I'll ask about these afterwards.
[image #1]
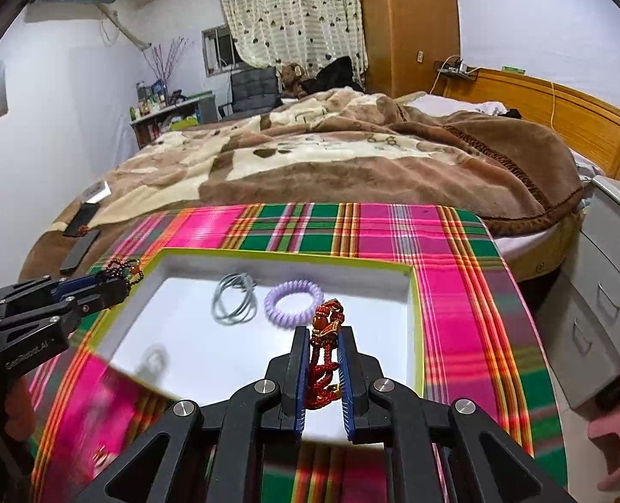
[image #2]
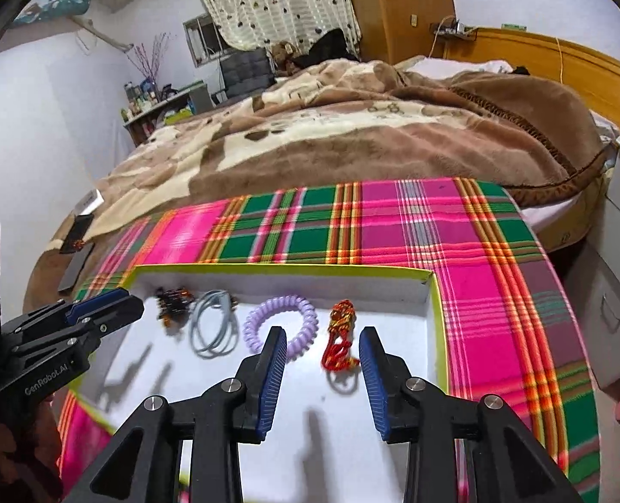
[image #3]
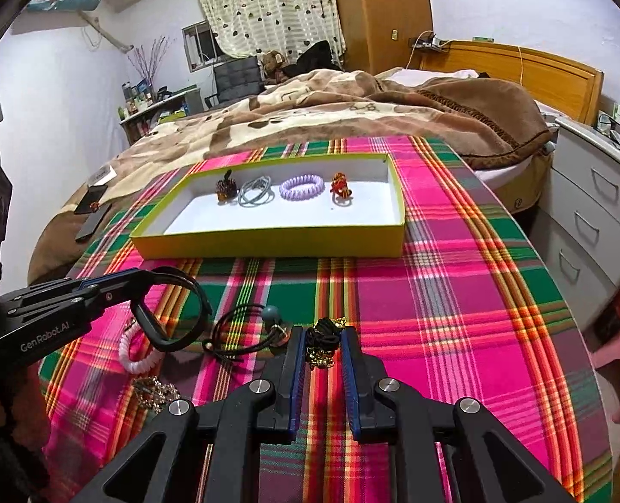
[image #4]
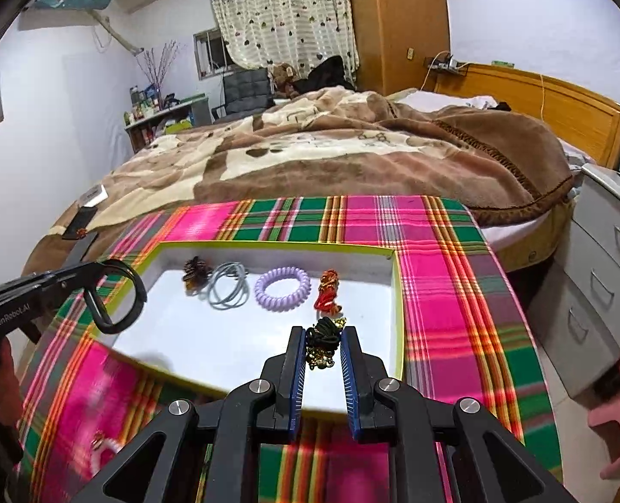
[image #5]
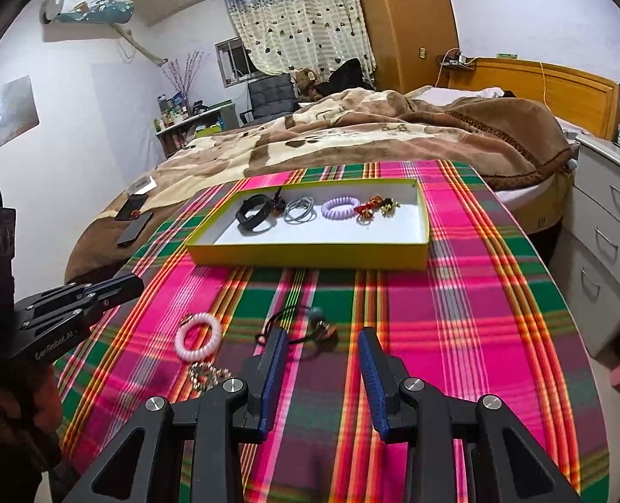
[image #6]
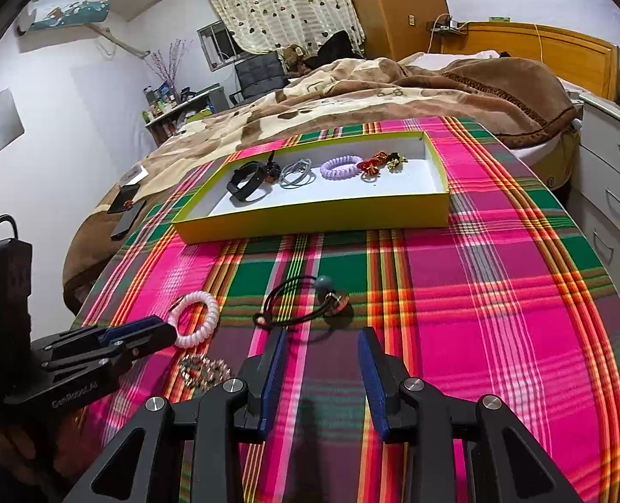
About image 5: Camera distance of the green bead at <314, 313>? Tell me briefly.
Looks like 0.211 m.
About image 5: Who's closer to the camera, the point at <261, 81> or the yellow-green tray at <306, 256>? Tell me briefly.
The yellow-green tray at <306, 256>, I think.
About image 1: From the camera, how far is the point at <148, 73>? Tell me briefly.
About 1.824 m from the camera.
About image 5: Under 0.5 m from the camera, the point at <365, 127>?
no
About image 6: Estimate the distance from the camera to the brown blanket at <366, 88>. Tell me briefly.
0.955 m, roughly.
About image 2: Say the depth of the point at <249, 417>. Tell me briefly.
Roughly 0.063 m.
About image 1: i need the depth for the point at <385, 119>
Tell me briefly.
It's about 1.066 m away.
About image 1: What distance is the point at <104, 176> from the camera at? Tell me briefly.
Around 0.783 m.
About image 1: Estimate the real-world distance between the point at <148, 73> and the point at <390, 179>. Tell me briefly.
2.768 m or so.
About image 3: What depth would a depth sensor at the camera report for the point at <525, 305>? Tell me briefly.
0.149 m.
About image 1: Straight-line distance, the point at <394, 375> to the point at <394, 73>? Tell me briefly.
Just about 1.966 m.
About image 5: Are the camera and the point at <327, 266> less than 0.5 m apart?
yes
